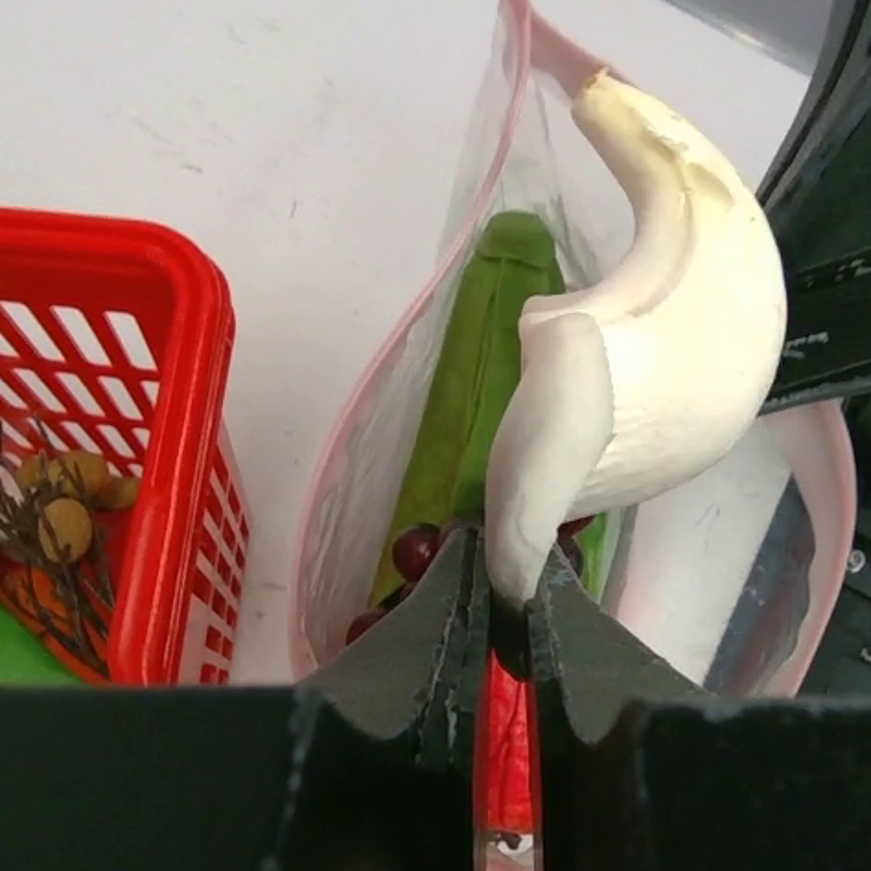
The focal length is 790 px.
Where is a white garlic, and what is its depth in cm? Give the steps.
Location: (667, 334)
Edges: (520, 323), (776, 367)
Size in pixels = sqrt((776 - 520)**2 + (367 - 323)**2) = 260 px
Physical size ~ 4.3 cm
Depth = focal length * physical size / size in pixels = 790 * 4.3 / 260 = 13.1 cm
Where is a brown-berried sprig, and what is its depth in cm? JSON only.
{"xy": [23, 514], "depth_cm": 32.0}
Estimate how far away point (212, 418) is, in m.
0.218
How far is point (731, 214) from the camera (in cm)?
12.7
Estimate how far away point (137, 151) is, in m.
0.491
